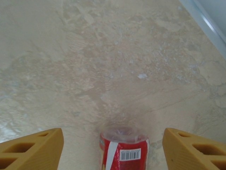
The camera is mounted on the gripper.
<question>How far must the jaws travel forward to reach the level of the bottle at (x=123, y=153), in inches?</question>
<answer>Roughly 1.2 inches ahead of the tips.</answer>
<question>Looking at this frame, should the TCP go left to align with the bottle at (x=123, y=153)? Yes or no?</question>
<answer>No.</answer>
